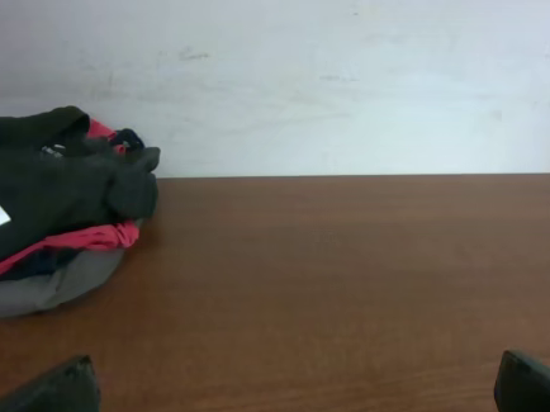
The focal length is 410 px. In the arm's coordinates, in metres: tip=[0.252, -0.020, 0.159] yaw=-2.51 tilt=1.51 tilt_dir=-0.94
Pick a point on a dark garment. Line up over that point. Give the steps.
Dark garment: at (4, 181)
Where the gripper would land: below the image
Gap right in the image ≈ -0.250 m
Gap up in the image ≈ 0.255 m
Image right, in the arm's axes = (cos(yaw), sin(yaw)) = (cos(-2.51), sin(-2.51)) = (-0.807, -0.590)
Image up, in the arm's axes = (-sin(yaw), cos(yaw)) = (0.590, -0.807)
Move = gap right · image right + gap up · image up = -0.250 · (-0.807, -0.590) + 0.255 · (0.590, -0.807) = (0.352, -0.058) m
Goal = tip + move = (0.252, -0.020) + (0.352, -0.058) = (0.604, -0.078) m
Length of the move = √(0.352² + (-0.058)²) = 0.357 m
Lined up already (within 0.02 m)? 0.357 ≥ 0.02, so no
